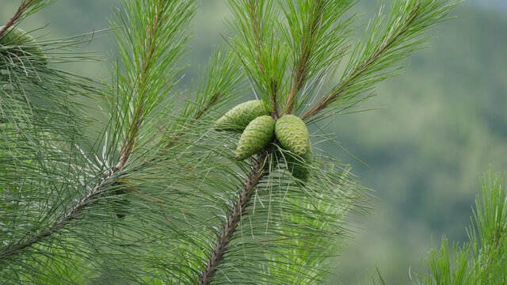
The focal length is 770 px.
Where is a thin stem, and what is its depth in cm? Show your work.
Location: (361, 68)
Edges: (301, 119), (420, 6)
Apparent size = √((420 - 301)² + (119 - 6)²) = 164 px
Real size ≈ 21.7 cm
Distance from the camera = focal length · real size / apparent size = 770 · 21.7 / 164 = 101.9 cm
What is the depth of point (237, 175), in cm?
99.5
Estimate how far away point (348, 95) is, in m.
1.038
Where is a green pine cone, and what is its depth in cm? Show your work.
Location: (240, 116)
Edges: (215, 129), (263, 105)
Apparent size = √((263 - 215)² + (129 - 105)²) = 54 px
Real size ≈ 6.6 cm
Distance from the camera = focal length · real size / apparent size = 770 · 6.6 / 54 = 94.1 cm
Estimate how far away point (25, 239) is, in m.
1.041
